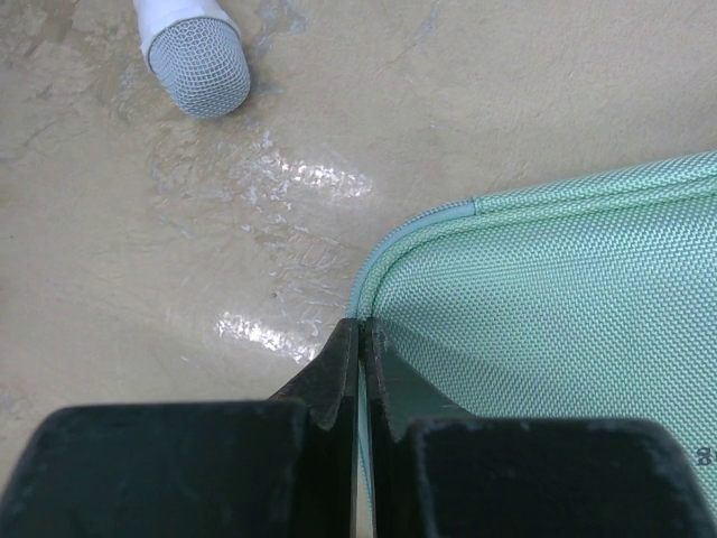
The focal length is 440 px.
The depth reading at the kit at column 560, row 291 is 16 centimeters.
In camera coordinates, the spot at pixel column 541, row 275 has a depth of 16 centimeters.
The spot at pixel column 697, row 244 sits 15 centimeters from the camera.
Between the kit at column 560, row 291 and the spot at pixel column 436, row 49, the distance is 14 centimeters.
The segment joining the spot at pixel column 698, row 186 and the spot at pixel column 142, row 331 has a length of 28 centimeters.
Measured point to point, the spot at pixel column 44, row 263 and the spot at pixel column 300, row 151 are 18 centimeters apart.
